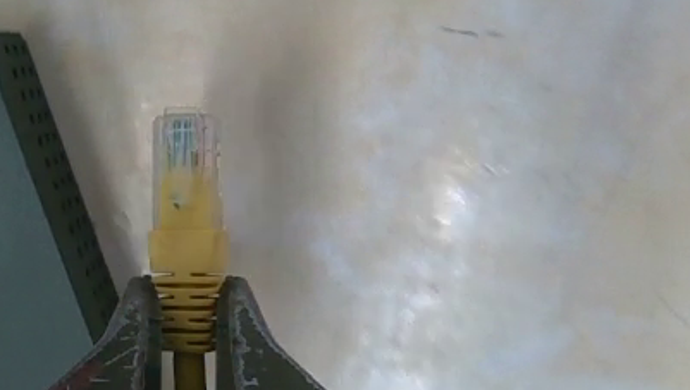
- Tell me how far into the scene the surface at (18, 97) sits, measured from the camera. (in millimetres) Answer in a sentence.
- The camera is separated from the surface at (18, 97) by 140 millimetres.
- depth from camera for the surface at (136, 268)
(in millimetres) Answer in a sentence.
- The surface at (136, 268) sits 169 millimetres from the camera.
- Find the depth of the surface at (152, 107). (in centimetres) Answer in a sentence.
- The surface at (152, 107) lies at roughly 16.2 centimetres from the camera.
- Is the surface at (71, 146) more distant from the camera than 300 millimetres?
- No.
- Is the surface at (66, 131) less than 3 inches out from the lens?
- No.
